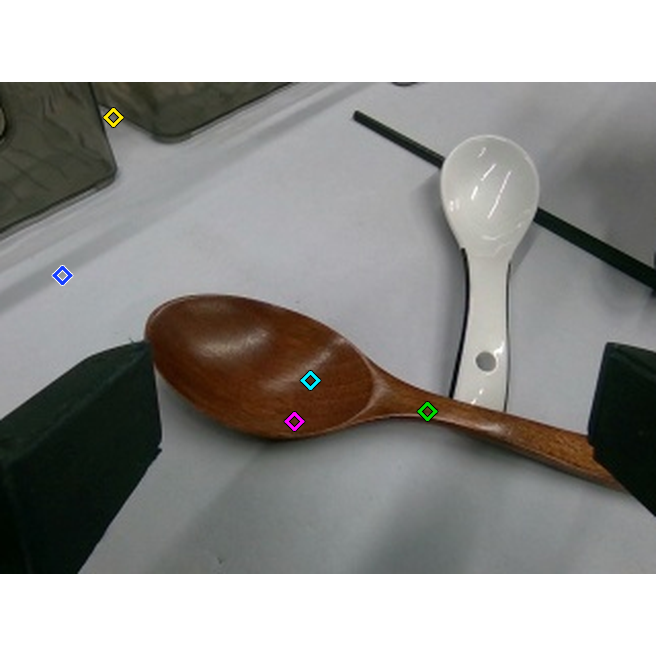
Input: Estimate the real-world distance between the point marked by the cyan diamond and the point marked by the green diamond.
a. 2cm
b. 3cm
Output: b
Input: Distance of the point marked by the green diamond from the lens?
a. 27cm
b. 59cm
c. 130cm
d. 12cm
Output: d
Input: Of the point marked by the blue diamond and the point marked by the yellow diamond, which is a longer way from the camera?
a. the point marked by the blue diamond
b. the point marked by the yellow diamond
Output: b
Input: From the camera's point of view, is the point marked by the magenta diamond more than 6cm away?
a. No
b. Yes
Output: b
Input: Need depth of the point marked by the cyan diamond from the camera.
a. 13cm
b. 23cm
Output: a
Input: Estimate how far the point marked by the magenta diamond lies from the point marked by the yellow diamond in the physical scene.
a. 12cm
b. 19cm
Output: b
